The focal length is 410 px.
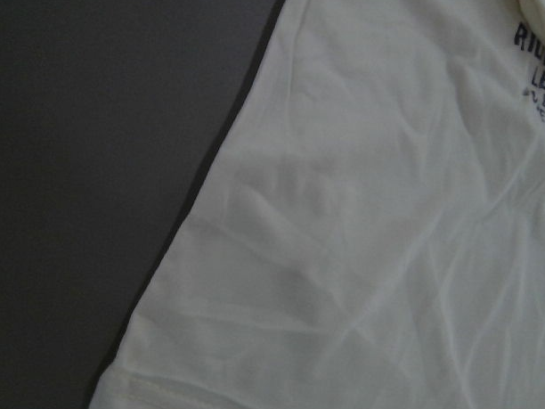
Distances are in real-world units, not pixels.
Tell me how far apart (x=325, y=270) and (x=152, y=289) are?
79mm

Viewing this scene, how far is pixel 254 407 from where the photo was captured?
0.181 m

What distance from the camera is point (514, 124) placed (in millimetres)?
236

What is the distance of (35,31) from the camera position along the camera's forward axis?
0.159 meters

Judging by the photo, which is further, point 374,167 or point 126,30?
point 374,167

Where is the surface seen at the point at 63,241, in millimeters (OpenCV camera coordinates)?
(-81, 14, 160)

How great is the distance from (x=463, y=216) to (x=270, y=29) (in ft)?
0.457

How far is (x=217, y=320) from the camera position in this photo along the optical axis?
177 mm

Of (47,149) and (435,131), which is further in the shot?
(435,131)

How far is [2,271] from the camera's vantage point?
152mm

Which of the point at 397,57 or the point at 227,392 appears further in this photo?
the point at 397,57

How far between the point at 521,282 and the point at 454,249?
0.052 m

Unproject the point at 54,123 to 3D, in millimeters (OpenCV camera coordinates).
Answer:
(-84, -31, 160)

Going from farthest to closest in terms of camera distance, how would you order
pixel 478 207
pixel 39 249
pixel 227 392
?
1. pixel 478 207
2. pixel 227 392
3. pixel 39 249

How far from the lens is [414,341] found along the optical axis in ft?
0.690

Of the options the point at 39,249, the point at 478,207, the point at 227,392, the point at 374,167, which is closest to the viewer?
the point at 39,249

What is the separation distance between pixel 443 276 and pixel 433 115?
85mm

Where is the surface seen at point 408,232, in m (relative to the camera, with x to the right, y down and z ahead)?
(0.069, 0.014, 0.211)

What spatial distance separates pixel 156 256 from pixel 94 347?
42 millimetres

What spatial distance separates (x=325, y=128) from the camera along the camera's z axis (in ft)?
0.649

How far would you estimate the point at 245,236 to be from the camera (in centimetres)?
18.3

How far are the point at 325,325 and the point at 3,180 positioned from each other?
0.147 meters

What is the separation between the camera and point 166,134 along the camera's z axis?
0.572 feet
